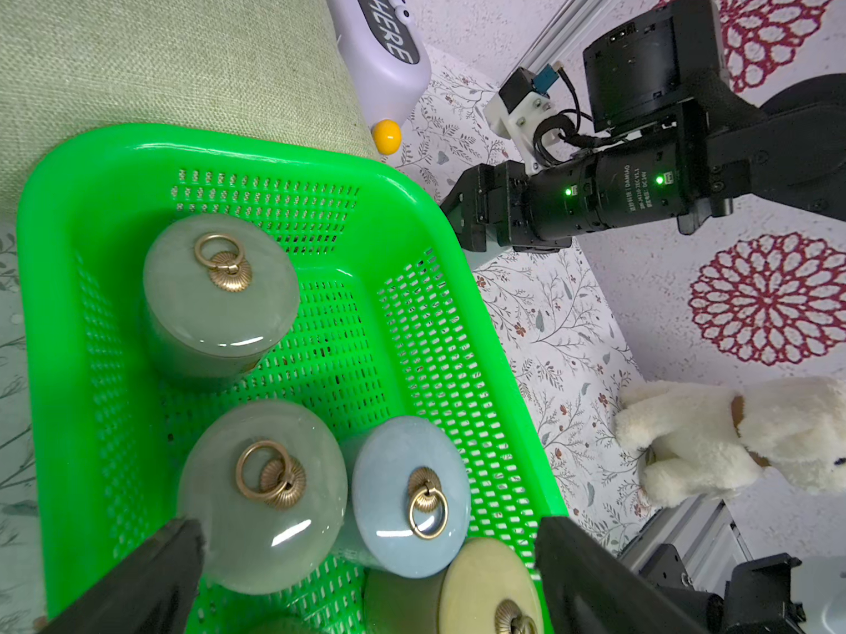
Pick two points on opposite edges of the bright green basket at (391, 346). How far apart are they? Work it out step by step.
Real span ≈ 25.8 cm
Edges: (30, 375), (494, 331)
Span in the image = √((494 - 30)² + (375 - 331)²) = 466 px
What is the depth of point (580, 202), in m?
0.282
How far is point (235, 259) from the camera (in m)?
0.185
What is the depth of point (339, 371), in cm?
30.8
